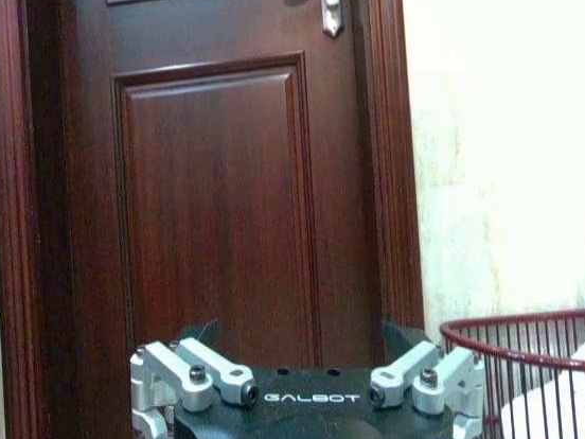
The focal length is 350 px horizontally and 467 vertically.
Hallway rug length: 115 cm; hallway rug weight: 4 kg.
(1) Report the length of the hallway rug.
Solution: 115 cm
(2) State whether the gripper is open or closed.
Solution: The gripper is open, with its fingers spread wide apart.
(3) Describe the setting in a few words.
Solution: Indoors, facing a closed door
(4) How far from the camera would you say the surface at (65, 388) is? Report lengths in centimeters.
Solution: Close to 72.4 centimetres.
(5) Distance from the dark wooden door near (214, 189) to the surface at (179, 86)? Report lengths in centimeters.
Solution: About 19.4 centimetres apart.
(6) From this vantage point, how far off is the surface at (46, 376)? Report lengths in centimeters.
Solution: Roughly 67.3 centimetres.
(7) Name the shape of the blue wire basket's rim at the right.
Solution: The wire basket's rim is dark red, not blue, and it is curved.
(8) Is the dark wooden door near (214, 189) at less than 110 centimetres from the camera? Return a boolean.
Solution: true
